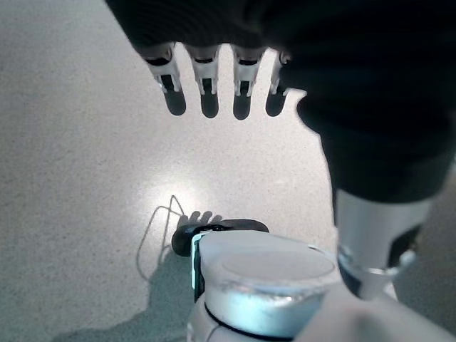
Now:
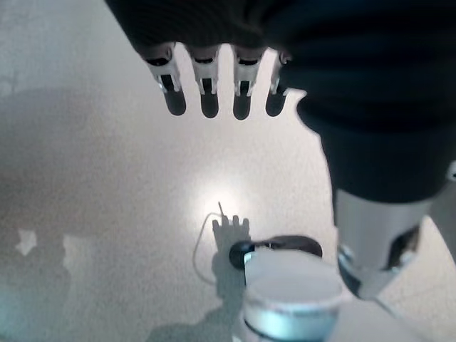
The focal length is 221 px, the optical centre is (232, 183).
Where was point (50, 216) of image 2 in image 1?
out of view
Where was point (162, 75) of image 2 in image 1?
on the gripper
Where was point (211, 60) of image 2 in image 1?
on the gripper
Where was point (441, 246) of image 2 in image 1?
hidden
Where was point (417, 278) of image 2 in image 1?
hidden
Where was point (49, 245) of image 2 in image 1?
out of view
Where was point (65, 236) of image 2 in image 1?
out of view
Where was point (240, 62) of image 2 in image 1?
on the gripper
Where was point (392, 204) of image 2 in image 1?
on the gripper
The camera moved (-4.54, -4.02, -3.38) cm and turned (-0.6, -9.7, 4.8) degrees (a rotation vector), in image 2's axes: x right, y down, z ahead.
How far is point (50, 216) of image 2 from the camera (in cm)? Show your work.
Match in image 1: out of view, so can't triangulate
Estimated depth: about 48.2 cm
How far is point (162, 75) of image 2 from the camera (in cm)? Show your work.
Match in image 1: it moves with the camera, so can't triangulate
Estimated depth: about 12.9 cm
